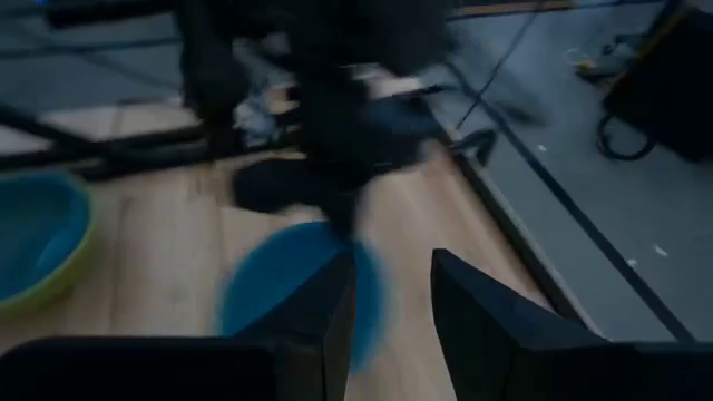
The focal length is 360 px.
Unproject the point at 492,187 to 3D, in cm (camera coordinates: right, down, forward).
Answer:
(21.5, -2.3, 58.1)

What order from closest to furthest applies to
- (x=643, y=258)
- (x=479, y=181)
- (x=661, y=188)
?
1. (x=479, y=181)
2. (x=643, y=258)
3. (x=661, y=188)

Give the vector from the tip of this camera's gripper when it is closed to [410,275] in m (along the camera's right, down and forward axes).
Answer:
(0.059, 0.079, 0.375)

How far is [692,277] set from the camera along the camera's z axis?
1448mm

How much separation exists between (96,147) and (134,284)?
0.692 feet

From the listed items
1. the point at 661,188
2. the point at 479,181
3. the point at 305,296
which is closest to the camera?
the point at 305,296

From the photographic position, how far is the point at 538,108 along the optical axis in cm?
210.9

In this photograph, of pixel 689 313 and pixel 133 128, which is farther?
pixel 689 313

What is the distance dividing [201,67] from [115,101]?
324mm

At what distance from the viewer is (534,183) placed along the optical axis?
1741mm

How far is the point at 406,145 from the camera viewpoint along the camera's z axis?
0.258 m

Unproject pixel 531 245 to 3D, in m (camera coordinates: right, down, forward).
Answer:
(0.245, 0.061, 0.510)

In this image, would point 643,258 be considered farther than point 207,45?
Yes

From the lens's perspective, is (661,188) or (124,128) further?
(661,188)

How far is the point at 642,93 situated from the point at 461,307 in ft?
7.423

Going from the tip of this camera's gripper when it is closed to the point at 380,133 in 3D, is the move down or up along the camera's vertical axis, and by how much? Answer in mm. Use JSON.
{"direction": "up", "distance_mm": 68}

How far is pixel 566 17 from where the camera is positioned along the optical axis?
2.876m

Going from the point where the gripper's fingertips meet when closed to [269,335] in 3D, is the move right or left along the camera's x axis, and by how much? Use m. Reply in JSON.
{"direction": "left", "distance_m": 0.025}

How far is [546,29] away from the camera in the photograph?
2.749 meters

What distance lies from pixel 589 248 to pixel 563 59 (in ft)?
5.156

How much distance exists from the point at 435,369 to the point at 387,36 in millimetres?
360

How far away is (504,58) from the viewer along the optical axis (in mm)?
2430

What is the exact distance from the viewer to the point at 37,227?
42.7cm

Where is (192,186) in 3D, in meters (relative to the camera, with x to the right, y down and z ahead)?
(-0.256, -0.024, 0.556)

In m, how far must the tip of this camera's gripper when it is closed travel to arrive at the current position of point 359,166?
0.174

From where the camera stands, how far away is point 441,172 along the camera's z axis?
611mm

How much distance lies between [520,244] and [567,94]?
2128 millimetres
